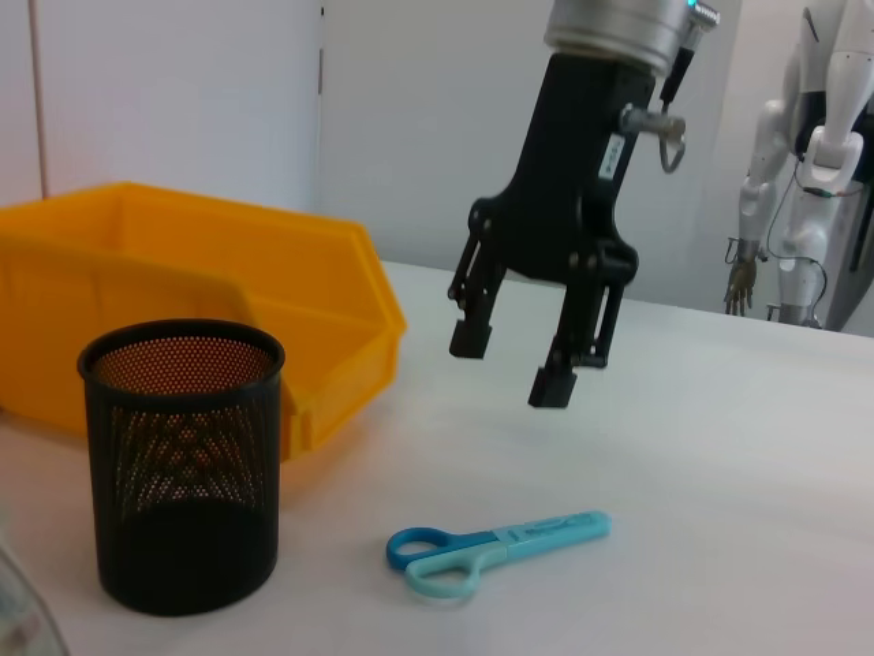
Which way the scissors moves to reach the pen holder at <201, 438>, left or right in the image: left.
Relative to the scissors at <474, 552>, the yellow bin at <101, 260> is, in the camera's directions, 18.5 cm to the left, 14.0 cm up and 2.4 cm forward.
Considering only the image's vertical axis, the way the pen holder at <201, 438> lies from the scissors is up.
